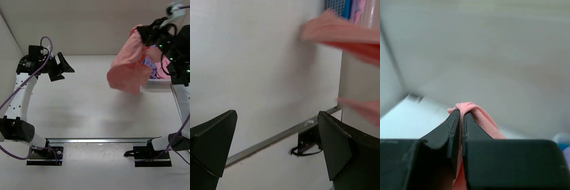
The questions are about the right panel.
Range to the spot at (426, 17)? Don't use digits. fifty-seven centimetres
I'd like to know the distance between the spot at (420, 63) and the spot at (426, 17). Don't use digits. twenty-six centimetres
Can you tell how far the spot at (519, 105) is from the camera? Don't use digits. sixty-six centimetres
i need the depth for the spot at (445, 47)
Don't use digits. sixty-two centimetres
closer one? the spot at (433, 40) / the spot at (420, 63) the spot at (433, 40)
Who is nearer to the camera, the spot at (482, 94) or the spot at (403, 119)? the spot at (482, 94)
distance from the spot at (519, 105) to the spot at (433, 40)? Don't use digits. forty-five centimetres
